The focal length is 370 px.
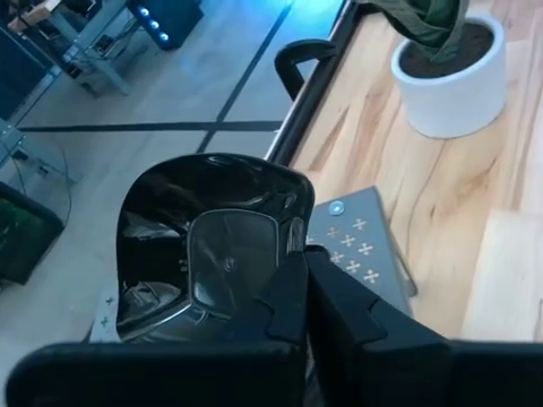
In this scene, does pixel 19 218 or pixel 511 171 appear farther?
pixel 19 218

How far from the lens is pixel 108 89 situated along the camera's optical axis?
3713 mm

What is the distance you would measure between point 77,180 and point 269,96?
1.762 meters

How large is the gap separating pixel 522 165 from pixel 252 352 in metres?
0.362

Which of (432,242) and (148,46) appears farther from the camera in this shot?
(148,46)

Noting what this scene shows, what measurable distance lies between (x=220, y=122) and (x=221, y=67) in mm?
676

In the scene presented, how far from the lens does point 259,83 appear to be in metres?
2.402

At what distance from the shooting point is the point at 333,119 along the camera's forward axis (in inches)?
18.61

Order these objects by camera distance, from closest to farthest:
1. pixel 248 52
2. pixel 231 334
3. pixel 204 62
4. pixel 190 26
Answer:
pixel 231 334
pixel 248 52
pixel 204 62
pixel 190 26

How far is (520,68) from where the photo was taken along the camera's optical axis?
374 mm

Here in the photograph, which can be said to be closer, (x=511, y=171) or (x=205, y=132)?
(x=511, y=171)

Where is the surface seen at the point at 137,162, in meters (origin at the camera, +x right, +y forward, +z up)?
(-0.963, 2.635, 0.296)

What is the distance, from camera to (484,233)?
30.2cm

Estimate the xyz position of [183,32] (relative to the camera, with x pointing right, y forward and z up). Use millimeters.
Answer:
(-831, 3476, 1624)

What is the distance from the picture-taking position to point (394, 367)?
0.154ft

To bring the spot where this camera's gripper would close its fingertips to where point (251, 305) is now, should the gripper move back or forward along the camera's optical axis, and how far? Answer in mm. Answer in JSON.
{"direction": "back", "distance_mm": 38}

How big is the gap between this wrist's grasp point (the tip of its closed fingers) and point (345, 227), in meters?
0.103

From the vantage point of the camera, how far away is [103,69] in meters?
3.302

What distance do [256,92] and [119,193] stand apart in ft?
3.789

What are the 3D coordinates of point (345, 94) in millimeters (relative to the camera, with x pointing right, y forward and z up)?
(98, 487, 145)

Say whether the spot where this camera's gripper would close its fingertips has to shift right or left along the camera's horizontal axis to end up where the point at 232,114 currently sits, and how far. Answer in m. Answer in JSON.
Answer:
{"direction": "left", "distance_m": 0.261}

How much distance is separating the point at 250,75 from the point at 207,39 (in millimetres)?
1015

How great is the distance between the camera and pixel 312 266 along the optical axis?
9.4 centimetres

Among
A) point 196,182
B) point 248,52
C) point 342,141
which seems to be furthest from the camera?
point 248,52

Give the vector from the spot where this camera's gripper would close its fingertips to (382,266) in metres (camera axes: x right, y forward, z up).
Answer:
(0.046, 0.075, -0.012)

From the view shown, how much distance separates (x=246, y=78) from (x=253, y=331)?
2624 millimetres

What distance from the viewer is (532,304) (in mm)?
259
